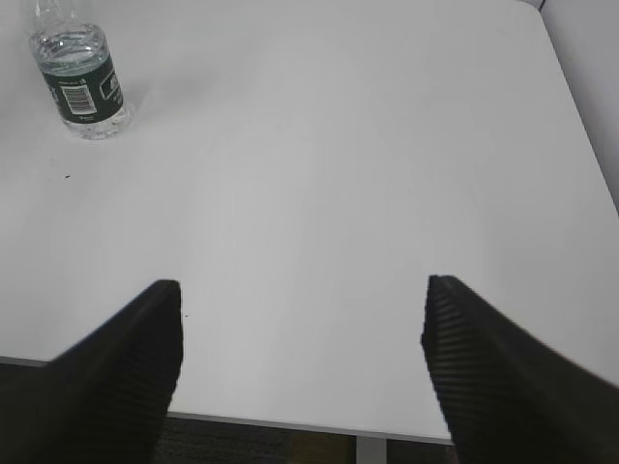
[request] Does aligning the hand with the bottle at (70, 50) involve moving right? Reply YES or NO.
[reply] NO.
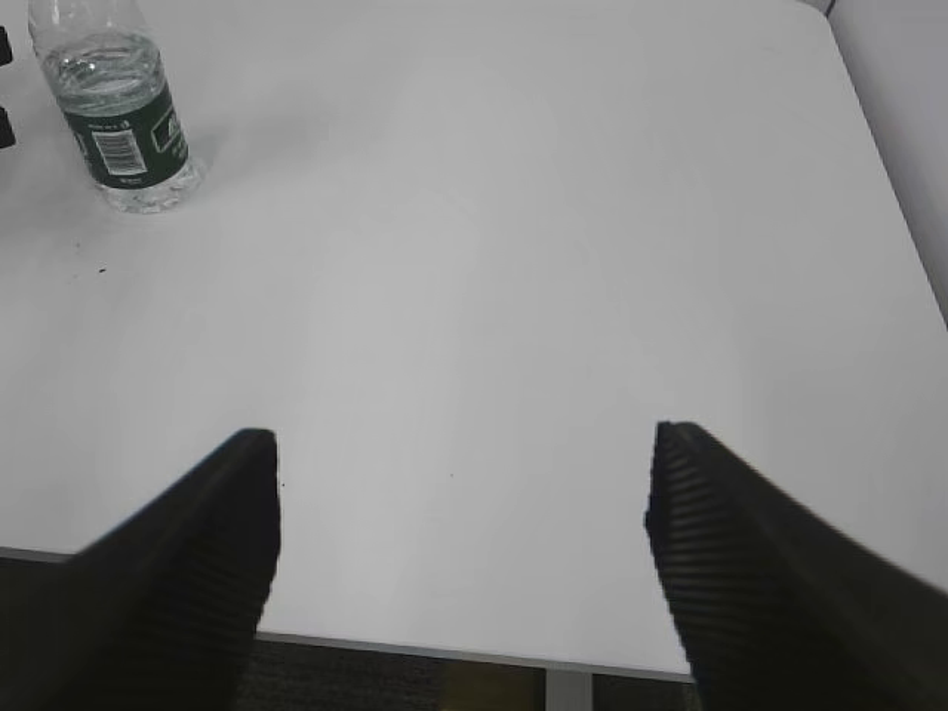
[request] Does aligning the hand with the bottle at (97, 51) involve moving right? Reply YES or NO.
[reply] NO.
